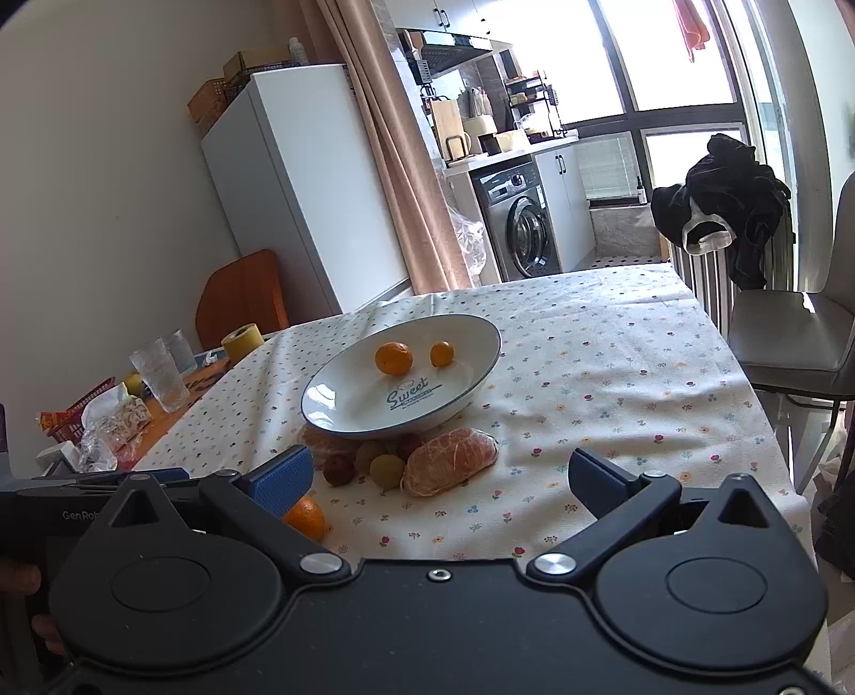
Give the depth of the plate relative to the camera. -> 16.5 in
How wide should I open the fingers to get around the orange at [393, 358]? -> 1.6 in
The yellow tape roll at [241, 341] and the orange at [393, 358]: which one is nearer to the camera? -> the orange
